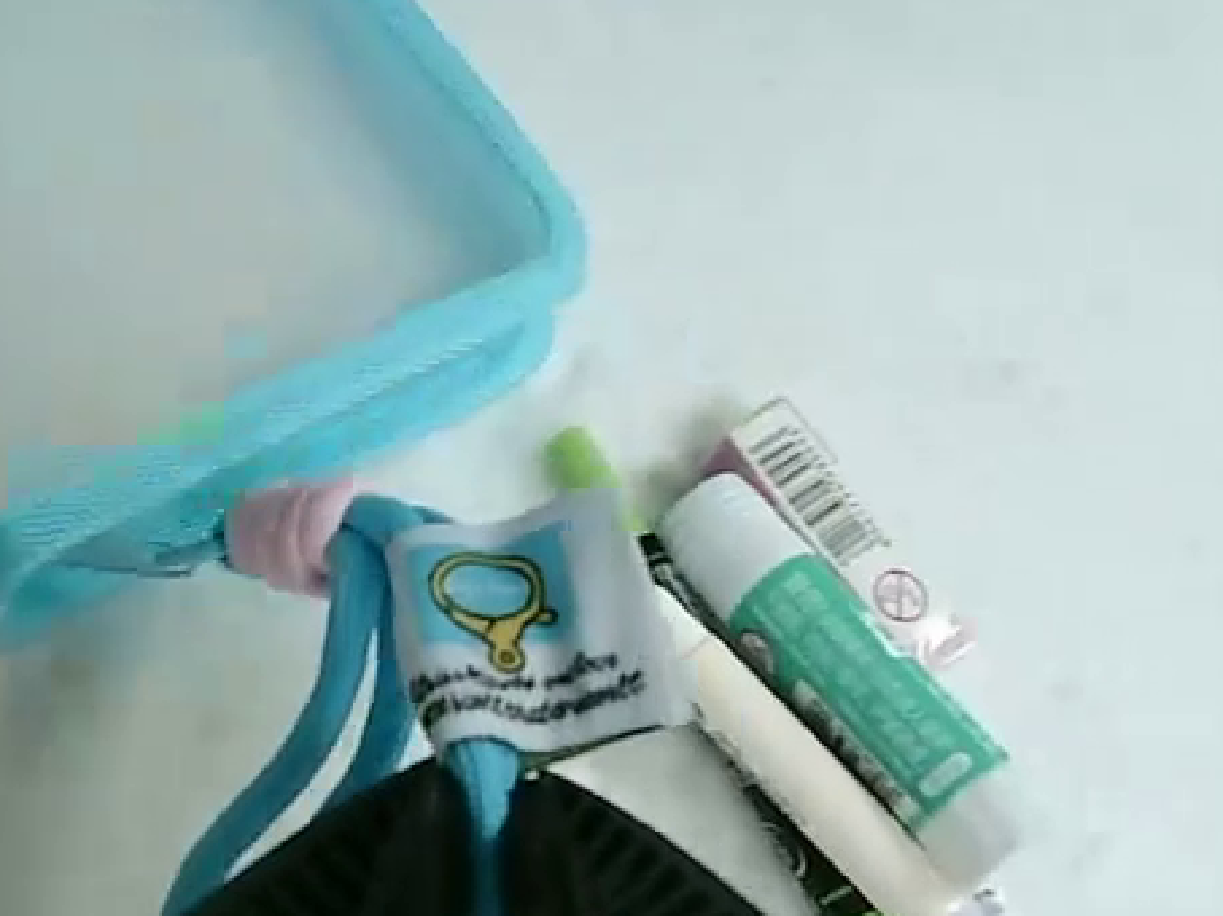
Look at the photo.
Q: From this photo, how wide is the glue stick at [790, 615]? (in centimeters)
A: 1.9 centimeters.
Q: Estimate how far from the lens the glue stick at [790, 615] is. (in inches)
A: 8.1 inches.
